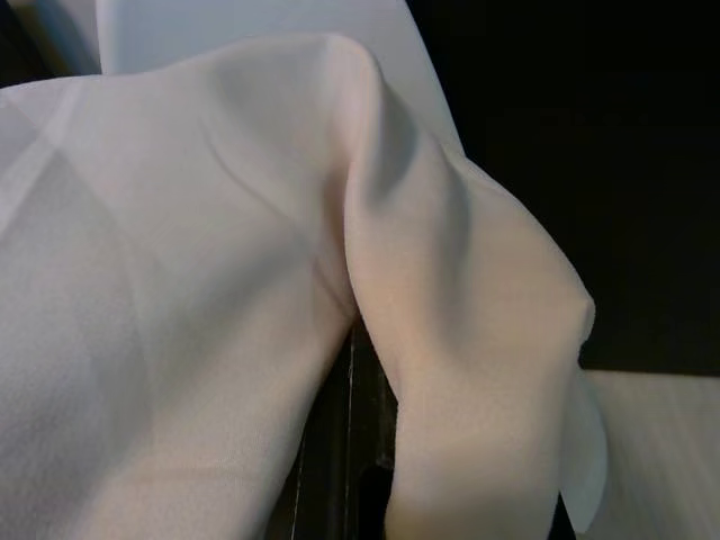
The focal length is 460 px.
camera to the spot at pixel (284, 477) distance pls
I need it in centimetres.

About 6.4 cm

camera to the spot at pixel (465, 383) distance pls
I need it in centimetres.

About 6.6 cm

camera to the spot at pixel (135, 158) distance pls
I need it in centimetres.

About 10.8 cm

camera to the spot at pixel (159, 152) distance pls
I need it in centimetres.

About 11.0 cm

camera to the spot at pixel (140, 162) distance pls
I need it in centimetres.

About 10.8 cm

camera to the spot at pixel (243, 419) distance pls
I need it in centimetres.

About 6.8 cm

